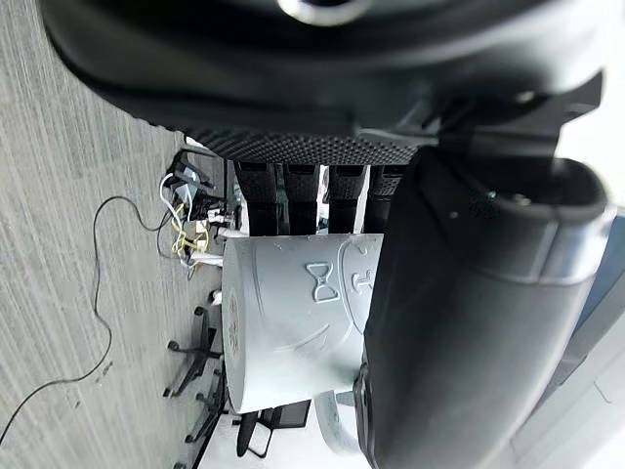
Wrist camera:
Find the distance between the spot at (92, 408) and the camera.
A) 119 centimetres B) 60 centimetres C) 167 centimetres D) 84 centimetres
A
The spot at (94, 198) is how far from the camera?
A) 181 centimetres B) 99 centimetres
B
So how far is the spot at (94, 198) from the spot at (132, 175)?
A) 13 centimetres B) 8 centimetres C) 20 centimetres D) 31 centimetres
C
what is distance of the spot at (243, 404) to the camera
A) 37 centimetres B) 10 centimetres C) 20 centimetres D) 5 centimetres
B
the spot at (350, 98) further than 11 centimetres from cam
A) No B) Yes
A
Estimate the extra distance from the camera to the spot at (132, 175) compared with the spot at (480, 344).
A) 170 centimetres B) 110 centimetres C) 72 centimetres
B
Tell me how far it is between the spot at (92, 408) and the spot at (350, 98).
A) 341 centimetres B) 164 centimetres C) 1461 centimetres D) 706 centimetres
B
